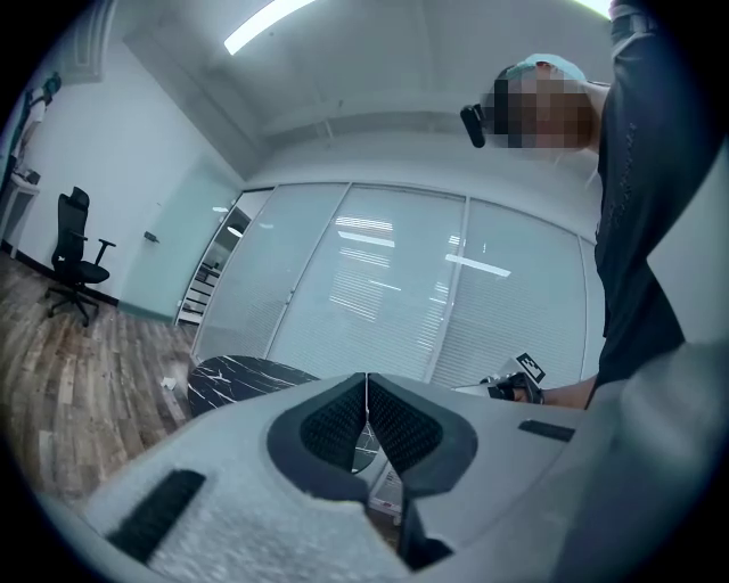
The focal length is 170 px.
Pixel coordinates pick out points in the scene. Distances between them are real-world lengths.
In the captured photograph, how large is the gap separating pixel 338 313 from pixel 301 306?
310mm

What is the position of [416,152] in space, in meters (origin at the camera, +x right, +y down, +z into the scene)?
(0.575, -1.502, 1.524)

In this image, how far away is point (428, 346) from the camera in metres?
0.94

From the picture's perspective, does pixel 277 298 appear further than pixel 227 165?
No

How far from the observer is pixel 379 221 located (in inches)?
52.06

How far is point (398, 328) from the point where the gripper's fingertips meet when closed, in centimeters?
94.7

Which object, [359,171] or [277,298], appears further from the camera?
[359,171]

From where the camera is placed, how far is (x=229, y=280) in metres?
1.57

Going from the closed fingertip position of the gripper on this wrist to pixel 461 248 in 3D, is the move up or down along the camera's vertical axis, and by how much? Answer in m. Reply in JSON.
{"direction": "up", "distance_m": 0.341}

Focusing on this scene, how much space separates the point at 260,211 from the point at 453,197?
2.14 metres

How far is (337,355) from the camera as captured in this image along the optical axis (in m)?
1.04

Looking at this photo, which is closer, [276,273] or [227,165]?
[276,273]

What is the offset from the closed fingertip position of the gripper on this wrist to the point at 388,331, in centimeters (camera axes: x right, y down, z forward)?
(14.9, 20.2, 91.4)

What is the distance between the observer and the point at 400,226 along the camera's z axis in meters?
1.26

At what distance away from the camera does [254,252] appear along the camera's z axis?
1.59m

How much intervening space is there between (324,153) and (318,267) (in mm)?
1812

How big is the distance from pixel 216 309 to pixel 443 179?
2584 mm

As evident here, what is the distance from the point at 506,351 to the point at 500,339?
0.251ft

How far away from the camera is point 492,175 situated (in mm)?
1201

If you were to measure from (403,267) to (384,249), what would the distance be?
19.9 cm

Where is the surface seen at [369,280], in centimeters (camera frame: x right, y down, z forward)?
(4.3, -6.5, 116.8)

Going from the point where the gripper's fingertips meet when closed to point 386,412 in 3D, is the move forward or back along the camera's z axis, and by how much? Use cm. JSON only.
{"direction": "back", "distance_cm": 2.6}

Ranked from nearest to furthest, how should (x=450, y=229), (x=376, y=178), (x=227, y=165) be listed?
(x=450, y=229) → (x=376, y=178) → (x=227, y=165)

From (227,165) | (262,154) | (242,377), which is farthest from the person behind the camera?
(262,154)

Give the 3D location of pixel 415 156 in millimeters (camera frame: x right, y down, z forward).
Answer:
(546, -1409, 1499)

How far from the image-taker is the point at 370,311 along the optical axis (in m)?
1.09

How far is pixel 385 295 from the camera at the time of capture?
1.11 meters
